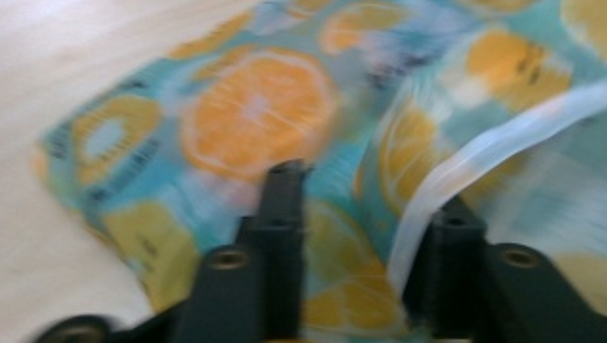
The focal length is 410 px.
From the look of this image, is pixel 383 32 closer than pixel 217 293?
No

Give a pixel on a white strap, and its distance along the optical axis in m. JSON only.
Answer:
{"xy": [519, 127], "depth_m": 0.084}

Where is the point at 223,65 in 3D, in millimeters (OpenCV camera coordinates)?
(-30, -40, 154)

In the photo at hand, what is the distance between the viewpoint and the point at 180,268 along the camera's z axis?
109mm

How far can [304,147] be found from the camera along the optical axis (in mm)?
121

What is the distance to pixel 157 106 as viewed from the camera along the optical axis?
153mm

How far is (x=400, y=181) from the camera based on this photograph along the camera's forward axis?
89mm

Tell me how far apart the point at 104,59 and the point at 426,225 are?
18.3 centimetres

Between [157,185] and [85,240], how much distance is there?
5.6 centimetres

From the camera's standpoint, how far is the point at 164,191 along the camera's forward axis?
0.137 m

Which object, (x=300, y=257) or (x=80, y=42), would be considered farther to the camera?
(x=80, y=42)

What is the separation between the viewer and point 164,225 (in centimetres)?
13.0

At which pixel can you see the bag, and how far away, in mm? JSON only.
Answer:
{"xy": [257, 115], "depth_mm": 141}

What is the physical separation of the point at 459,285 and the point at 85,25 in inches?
8.47

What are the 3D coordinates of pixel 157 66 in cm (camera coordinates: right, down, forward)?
(-6.0, -4.3, 16.9)

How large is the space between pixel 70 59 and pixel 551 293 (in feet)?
0.719

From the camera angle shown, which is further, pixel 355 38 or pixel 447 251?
pixel 355 38

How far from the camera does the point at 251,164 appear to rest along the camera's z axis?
11.9 cm

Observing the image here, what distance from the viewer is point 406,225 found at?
8.6 cm
